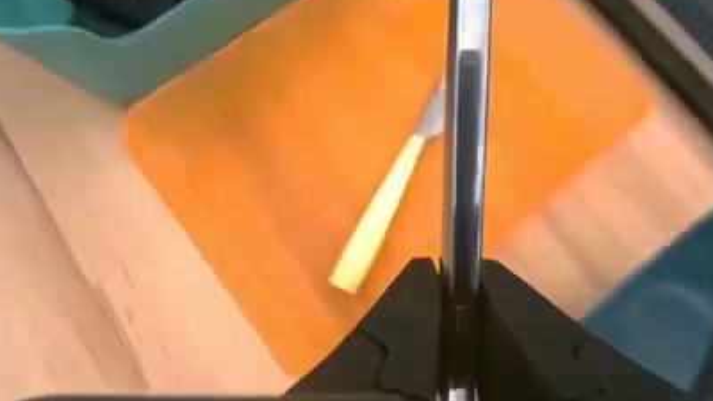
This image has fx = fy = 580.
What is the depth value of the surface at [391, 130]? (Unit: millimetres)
~391mm

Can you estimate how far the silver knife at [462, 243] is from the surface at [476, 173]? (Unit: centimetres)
~1.1cm

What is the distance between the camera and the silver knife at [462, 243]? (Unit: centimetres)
~9.0cm

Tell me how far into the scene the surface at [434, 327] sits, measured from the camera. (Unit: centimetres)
~7.7cm

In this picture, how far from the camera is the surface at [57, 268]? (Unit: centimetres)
~37.8cm

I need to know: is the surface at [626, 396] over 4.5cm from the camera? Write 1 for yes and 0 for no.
1

